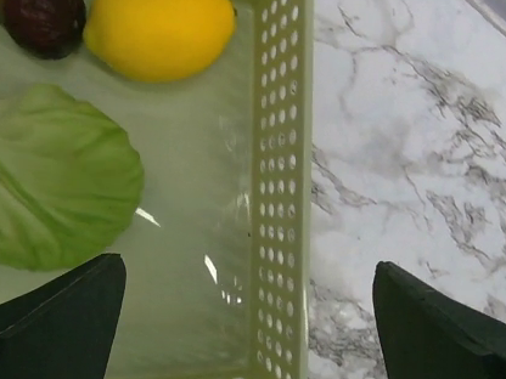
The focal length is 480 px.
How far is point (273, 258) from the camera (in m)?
0.320
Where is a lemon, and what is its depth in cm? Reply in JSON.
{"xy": [162, 22], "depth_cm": 26.9}
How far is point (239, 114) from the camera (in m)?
0.346
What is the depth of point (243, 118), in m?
0.348
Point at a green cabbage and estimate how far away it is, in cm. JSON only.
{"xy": [40, 177], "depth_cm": 22.8}
